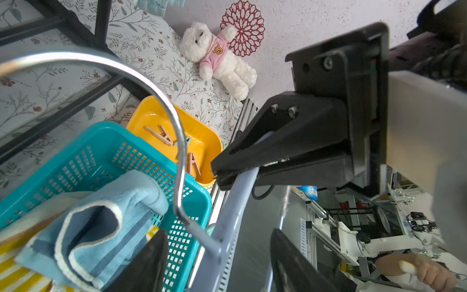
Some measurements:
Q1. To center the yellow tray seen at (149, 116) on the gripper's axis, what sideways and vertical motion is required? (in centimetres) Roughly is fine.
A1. Left: 19 cm and down: 4 cm

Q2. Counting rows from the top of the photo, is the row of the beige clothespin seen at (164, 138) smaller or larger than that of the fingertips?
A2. Smaller

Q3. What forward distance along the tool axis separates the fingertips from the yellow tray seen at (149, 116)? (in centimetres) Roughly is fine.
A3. 35 cm

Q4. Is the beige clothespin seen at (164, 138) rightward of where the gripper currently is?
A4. Nope

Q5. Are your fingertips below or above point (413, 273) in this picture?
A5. Above

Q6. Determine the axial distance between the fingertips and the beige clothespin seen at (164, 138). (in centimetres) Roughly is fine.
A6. 33 cm

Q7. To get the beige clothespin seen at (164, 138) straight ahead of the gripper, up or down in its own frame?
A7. Down

